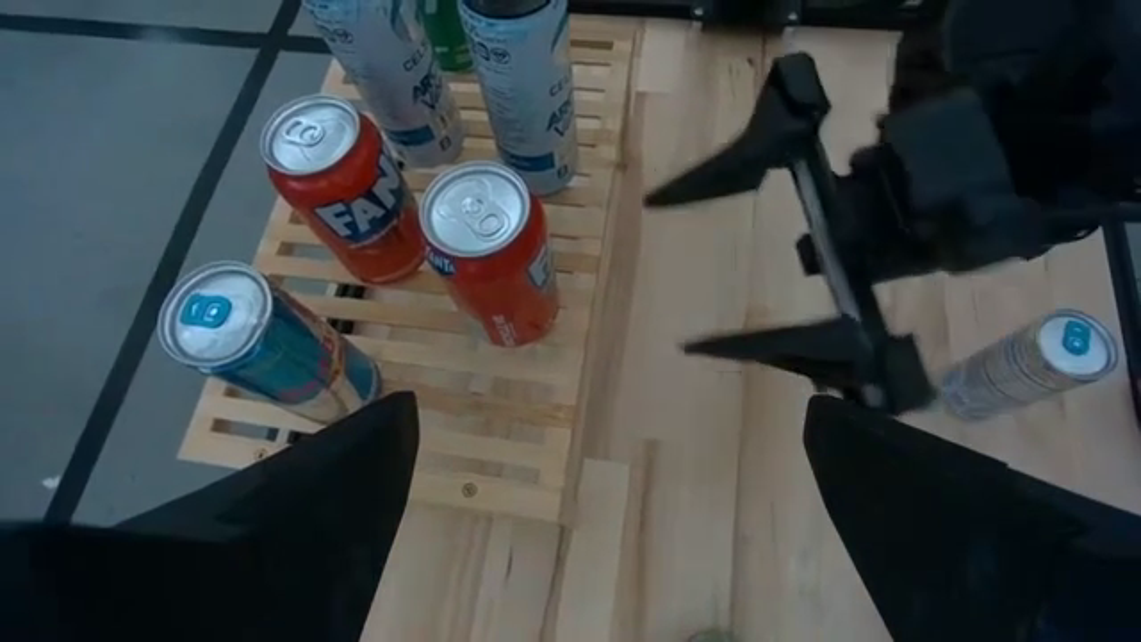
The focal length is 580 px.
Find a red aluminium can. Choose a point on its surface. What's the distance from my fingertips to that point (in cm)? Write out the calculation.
Where the fingertips would meet: at (627, 428), depth ~ 11.0 cm
Red aluminium can: at (334, 172), depth ~ 29.9 cm
Ahead = object depth - fingertip depth = 29.9 - 11.0 = 18.9 cm
Right of the fingertips ~ -13.5 cm
Down from the fingertips ~ -10.0 cm
Straight-line distance = sqrt(ahead**2 + right**2 + down**2) = sqrt(18.9**2 + (-13.5)**2 + (-10.0)**2) = 25.3 cm
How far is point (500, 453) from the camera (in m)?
0.357
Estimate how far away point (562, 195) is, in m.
0.422
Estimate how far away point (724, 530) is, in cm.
48.8
